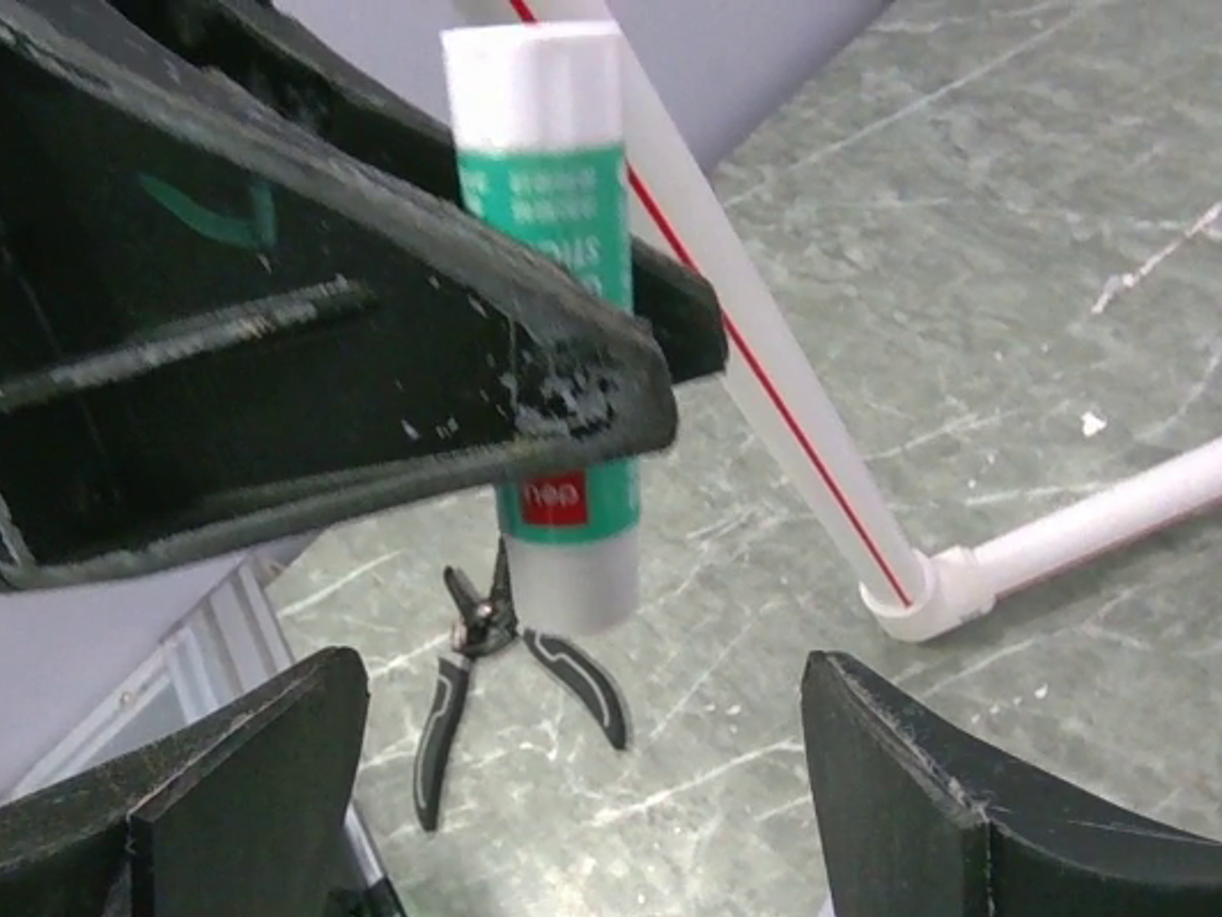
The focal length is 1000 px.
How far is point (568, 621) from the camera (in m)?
0.13
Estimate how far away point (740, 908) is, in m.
0.46
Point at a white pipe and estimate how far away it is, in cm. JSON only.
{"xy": [777, 391], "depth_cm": 28.7}
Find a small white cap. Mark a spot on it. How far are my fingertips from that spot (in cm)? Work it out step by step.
Where the fingertips would meet: at (583, 672), depth ≈ 14.9 cm
Small white cap: at (534, 70), depth ≈ 10.3 cm
Ahead = object depth - fingertip depth = 10.3 - 14.9 = -4.6 cm
Right of the fingertips ≈ -0.3 cm
Down from the fingertips ≈ -6.8 cm
Distance = √(ahead² + right² + down²) = √((-4.6)² + (-0.3)² + (-6.8)²) = 8.2 cm
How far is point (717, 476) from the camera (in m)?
0.57
